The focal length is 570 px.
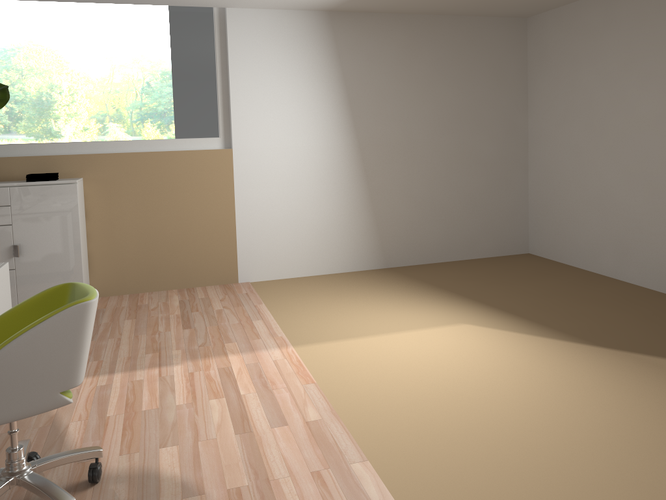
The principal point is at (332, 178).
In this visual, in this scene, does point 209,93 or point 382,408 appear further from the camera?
point 209,93

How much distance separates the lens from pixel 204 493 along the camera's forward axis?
2253 mm

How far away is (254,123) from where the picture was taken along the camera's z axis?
5.51m

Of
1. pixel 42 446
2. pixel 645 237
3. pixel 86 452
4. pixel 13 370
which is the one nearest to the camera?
pixel 13 370

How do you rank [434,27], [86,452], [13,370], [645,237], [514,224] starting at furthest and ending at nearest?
[514,224] > [434,27] > [645,237] > [86,452] > [13,370]

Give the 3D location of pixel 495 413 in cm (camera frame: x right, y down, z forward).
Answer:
(80, 115, 282)

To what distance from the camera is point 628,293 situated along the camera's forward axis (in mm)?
4812

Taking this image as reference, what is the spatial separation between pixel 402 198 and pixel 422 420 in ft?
11.2

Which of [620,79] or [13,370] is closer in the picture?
[13,370]

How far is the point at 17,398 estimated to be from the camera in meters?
2.02

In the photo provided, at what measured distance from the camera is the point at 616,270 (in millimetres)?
5269

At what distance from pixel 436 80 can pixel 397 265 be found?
6.57ft

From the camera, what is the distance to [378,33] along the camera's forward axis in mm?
5835

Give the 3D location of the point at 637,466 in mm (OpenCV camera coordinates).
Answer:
(1246, 1174, 2341)

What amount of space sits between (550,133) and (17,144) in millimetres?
5173

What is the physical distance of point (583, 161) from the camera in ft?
18.4

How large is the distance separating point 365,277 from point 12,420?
3.91 m

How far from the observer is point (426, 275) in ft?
18.5

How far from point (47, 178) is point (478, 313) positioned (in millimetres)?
3674

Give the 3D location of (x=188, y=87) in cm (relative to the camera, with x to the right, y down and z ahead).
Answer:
(-137, -87, 543)

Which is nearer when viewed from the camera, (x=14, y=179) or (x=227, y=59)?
(x=14, y=179)

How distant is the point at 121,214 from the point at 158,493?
10.9 feet

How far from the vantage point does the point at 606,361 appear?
3408mm
